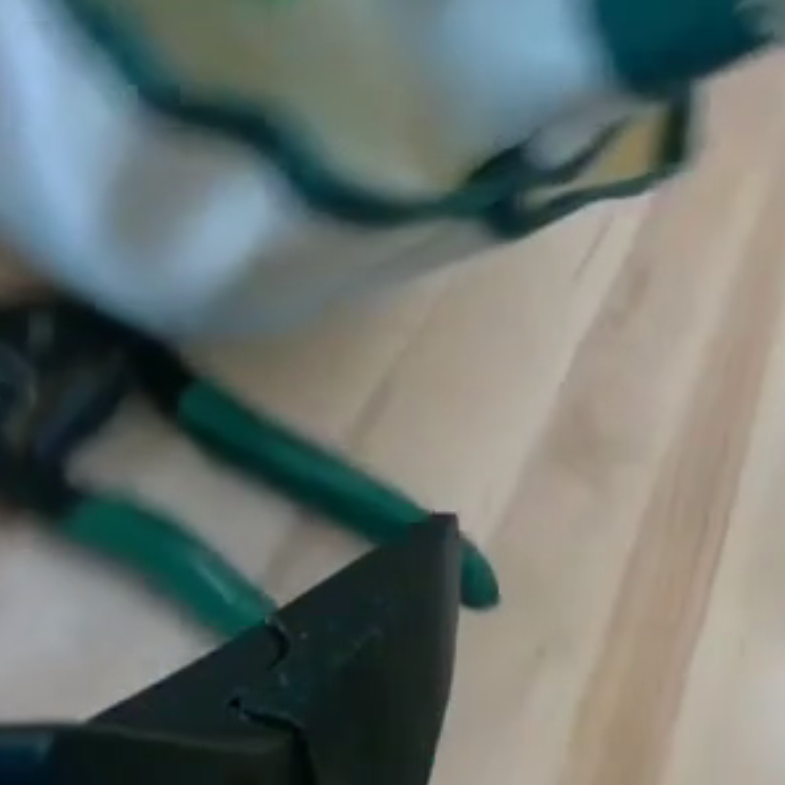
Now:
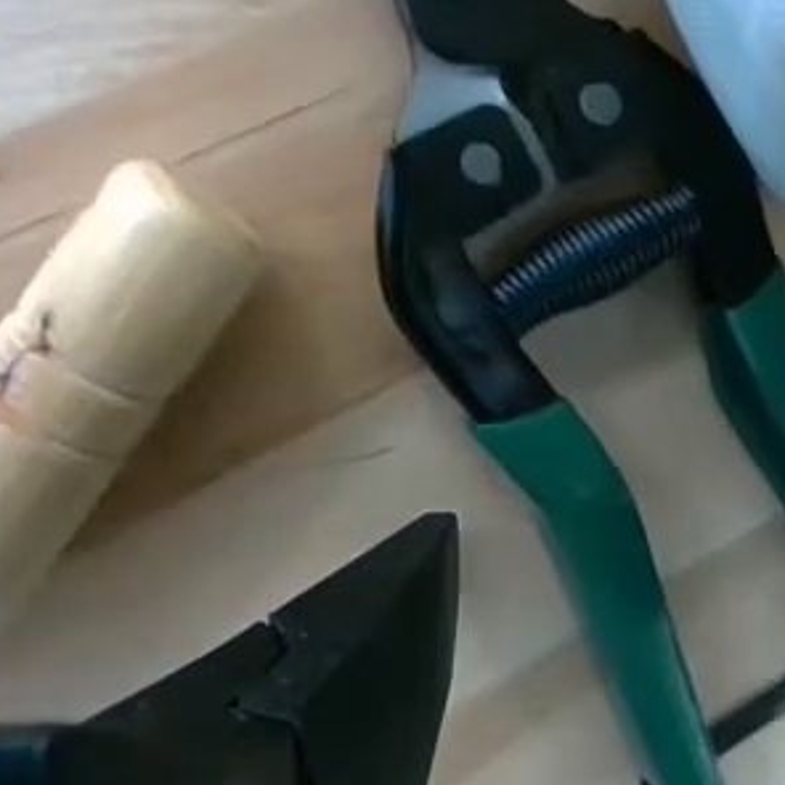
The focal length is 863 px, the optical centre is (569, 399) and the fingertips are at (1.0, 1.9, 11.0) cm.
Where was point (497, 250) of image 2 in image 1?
[25, 429]
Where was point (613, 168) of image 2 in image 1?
[67, 361]
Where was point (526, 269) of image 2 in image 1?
[44, 435]
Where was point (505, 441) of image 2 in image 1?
[83, 527]
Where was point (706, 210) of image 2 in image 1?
[136, 358]
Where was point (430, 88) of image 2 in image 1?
out of view
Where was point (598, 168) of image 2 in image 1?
[58, 365]
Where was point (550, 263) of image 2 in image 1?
[57, 426]
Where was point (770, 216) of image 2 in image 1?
[187, 351]
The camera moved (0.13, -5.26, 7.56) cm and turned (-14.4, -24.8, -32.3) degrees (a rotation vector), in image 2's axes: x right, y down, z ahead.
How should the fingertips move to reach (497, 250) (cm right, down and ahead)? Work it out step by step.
Match in image 1: (25, 429)
Lens distortion: small
Without the rotation = (25, 429) rotated by (14.4, 24.8, 32.3) degrees = (542, 54)
Shift in y = 54 - 250 = -196 px
Pixels from centre = 54 - 399 = -345 px
Depth = (focal length * move down - pixels from centre * move ahead) / shift = (863 * (-5.26) - (-345) * 7.56) / (-196) = (-4539.38 - (-2608.2)) / (-196) = -1931.18 / (-196) = 9.9 cm
Right of the camera = (x - centre x) * depth / focal length = (497 - 569) * 9.9 / 863 = -0.8 cm
Down from the camera = (y - centre y) * depth / focal length = (250 - 399) * 9.9 / 863 = -1.7 cm
Offset = (right, down, depth) - fingertips = (-0.8, -1.7, 9.9) - (1.0, 1.9, 11.0) = (-1.8, -3.6, -1.1) cm
Between the fingers? no
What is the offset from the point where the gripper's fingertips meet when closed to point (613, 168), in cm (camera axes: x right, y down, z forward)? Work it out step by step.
Match in image 1: (67, 361)
Lens distortion: small
Without the rotation = (67, 361) rotated by (14.4, 24.8, 32.3) degrees = (601, 10)
Shift in y = 10 - 168 = -158 px
Pixels from centre = 10 - 399 = -389 px
Depth = (focal length * move down - pixels from centre * move ahead) / shift = (863 * (-5.26) - (-389) * 7.56) / (-158) = (-4539.38 - (-2940.84)) / (-158) = -1598.54 / (-158) = 10.1 cm
Right of the camera = (x - centre x) * depth / focal length = (613 - 569) * 10.1 / 863 = 0.5 cm
Down from the camera = (y - centre y) * depth / focal length = (168 - 399) * 10.1 / 863 = -2.7 cm
Offset = (right, down, depth) - fingertips = (0.5, -2.7, 10.1) - (1.0, 1.9, 11.0) = (-0.5, -4.6, -0.9) cm
Between the fingers? no
